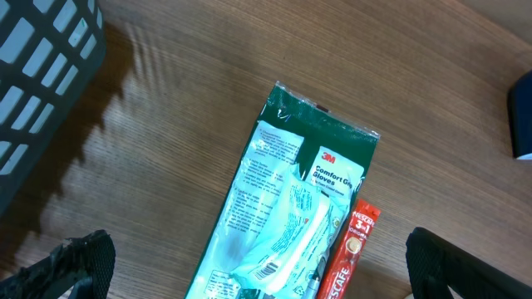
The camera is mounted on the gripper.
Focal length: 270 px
Q: how far ahead along the gripper direction is the printed barcode
Measure in centimeters. Round it.
A: 10 cm.
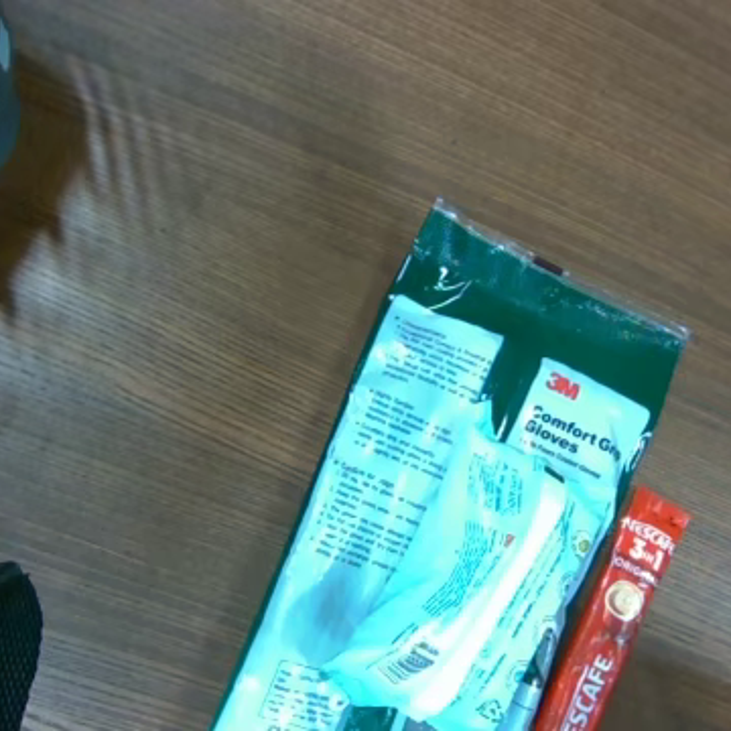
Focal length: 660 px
Q: how far ahead along the gripper direction is the red Nescafe stick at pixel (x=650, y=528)
Measure in centimeters. Round it.
A: 17 cm.
